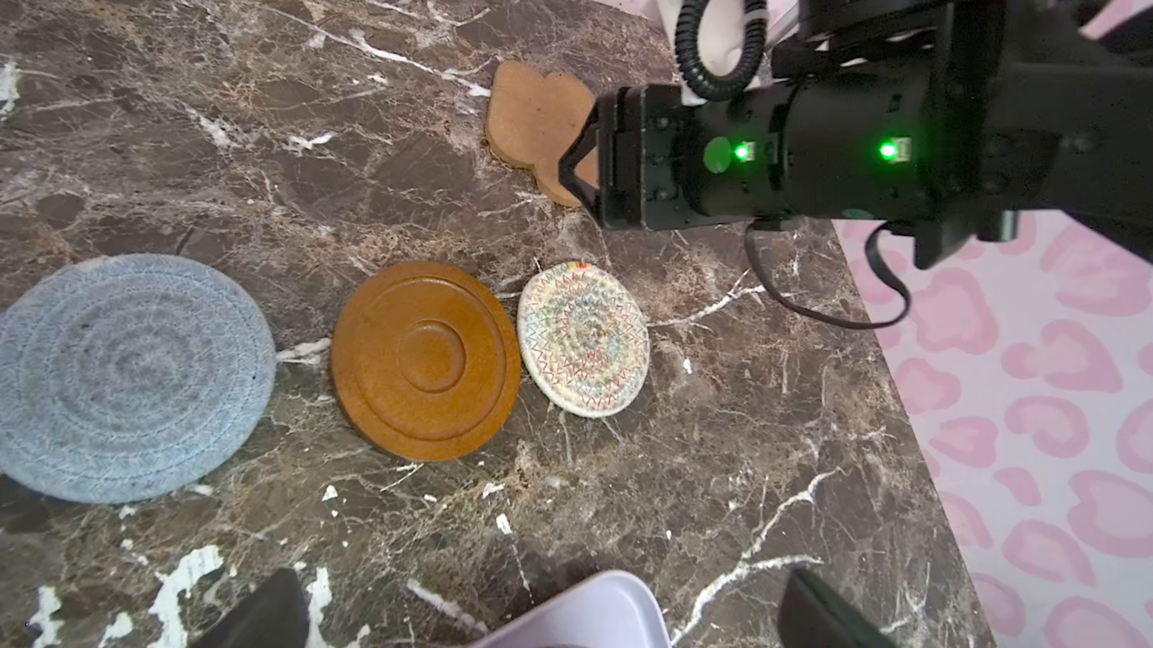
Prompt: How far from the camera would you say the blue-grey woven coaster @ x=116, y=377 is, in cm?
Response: I'd estimate 21.6 centimeters.

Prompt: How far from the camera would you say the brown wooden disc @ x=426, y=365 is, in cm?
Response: Somewhere near 28.3 centimeters.

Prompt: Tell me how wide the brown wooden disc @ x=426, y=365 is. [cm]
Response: Probably around 10.6 centimeters.

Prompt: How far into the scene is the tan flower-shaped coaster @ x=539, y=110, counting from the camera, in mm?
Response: 390 millimeters or so.

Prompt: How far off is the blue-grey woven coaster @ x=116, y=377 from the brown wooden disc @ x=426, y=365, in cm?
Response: I get 13.7 centimeters.

